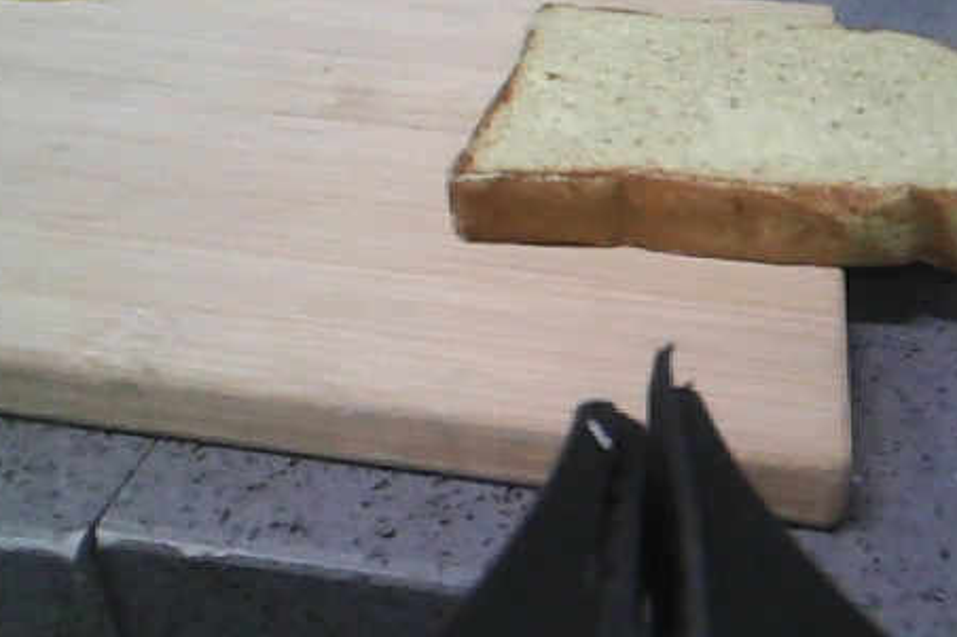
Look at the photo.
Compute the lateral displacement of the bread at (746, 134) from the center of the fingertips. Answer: 0.027m to the right
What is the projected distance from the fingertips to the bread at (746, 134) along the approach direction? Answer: approx. 0.151m
